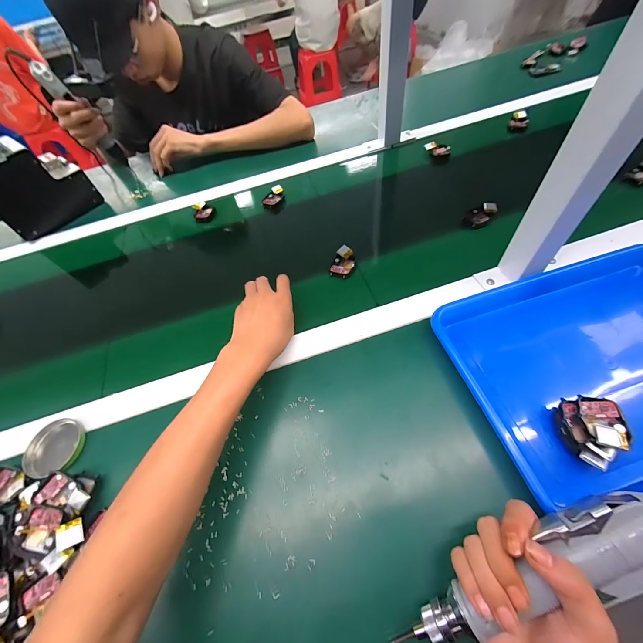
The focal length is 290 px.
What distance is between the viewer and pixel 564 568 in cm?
18.7

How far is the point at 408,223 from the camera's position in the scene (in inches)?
27.87

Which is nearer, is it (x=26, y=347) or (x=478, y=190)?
(x=478, y=190)

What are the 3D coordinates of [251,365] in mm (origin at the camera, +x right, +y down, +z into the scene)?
(-76, 47, 310)

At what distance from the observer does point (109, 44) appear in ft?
1.786

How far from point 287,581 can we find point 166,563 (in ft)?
0.365

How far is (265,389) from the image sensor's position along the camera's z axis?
36.7 cm

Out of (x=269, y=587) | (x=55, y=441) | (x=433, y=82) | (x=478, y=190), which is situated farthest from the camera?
(x=433, y=82)

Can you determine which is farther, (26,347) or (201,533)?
(26,347)

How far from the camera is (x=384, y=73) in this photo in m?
0.560

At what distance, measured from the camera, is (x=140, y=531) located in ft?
0.682

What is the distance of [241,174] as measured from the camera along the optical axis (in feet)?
2.554

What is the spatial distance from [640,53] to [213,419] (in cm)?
44.9

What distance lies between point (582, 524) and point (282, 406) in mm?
277

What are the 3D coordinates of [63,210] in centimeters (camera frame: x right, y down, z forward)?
(-56.6, -24.4, 63.2)

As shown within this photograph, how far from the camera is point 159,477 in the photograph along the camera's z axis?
0.231 meters

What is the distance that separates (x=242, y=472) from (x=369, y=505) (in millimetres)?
139

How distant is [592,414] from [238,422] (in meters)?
0.373

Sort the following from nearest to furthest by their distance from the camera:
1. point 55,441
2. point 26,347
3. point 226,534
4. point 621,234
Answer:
1. point 226,534
2. point 55,441
3. point 621,234
4. point 26,347

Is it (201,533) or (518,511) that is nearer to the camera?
(518,511)

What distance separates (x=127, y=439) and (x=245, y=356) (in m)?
0.200

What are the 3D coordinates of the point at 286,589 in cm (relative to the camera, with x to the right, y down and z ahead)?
(-3.1, 24.3, 26.2)

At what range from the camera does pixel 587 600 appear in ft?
0.584
